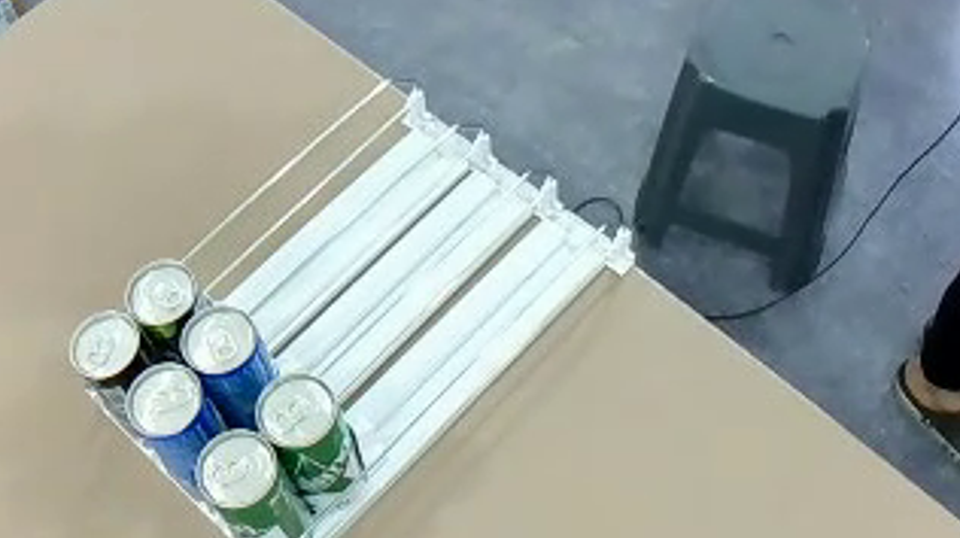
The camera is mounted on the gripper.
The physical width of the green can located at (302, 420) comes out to 0.05 metres.
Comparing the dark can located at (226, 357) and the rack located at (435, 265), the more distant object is the rack.
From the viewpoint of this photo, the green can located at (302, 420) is 0.68 metres away.
